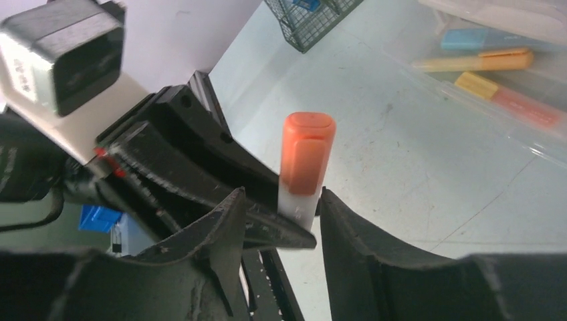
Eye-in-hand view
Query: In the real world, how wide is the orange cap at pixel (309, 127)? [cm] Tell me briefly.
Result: 2.2 centimetres or so.
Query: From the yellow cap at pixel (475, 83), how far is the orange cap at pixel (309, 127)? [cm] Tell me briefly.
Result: 27.0 centimetres or so.
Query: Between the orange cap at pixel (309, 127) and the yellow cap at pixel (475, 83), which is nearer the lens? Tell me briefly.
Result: The orange cap is nearer.
